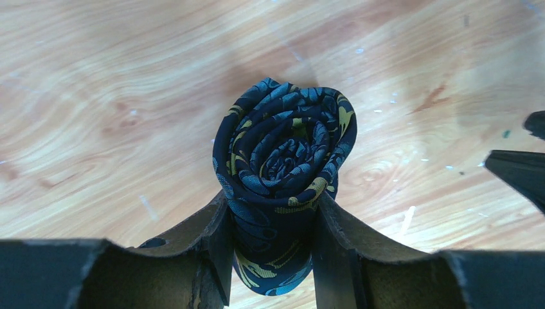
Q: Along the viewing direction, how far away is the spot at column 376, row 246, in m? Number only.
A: 0.07
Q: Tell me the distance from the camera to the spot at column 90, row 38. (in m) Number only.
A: 0.15
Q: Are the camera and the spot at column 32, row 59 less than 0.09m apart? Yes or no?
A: no
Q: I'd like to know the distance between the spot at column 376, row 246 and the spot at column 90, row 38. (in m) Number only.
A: 0.17
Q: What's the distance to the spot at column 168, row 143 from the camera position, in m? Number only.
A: 0.18
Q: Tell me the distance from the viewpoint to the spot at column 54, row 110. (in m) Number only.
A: 0.16
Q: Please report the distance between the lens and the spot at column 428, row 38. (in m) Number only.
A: 0.16
